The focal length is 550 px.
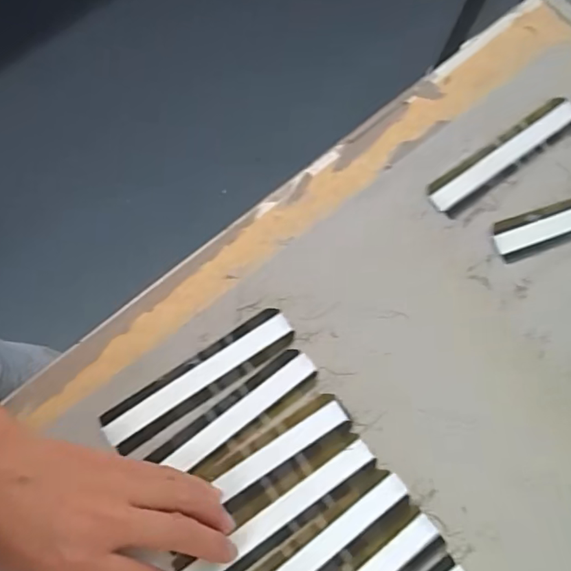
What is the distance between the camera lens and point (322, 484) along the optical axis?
352mm

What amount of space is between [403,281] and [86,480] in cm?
24.3

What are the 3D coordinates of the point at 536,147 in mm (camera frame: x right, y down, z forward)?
(192, -106, 419)

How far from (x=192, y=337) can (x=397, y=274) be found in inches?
6.05

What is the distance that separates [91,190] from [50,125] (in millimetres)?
244

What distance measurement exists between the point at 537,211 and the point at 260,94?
1653 millimetres

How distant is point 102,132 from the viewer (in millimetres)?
1830

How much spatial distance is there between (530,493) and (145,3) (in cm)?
170.5

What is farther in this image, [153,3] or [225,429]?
[153,3]

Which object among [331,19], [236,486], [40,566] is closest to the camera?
[40,566]

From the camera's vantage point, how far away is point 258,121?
1.932m

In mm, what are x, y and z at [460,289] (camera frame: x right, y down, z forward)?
(125, 3, 390)

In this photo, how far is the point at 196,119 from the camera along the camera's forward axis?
1.813 metres

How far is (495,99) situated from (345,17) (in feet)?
5.042

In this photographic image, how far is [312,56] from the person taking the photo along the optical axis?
184.1 centimetres

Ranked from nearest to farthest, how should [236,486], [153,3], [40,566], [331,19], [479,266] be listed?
[40,566] → [236,486] → [479,266] → [153,3] → [331,19]

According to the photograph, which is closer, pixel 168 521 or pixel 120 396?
pixel 168 521

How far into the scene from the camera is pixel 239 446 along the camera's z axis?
35.9 centimetres

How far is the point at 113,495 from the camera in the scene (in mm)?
291

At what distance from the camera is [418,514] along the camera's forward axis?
1.133 feet

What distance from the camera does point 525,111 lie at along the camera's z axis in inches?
16.81

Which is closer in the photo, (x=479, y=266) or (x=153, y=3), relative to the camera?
(x=479, y=266)

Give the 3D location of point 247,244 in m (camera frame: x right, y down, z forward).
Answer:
(-0.028, -0.030, 0.404)
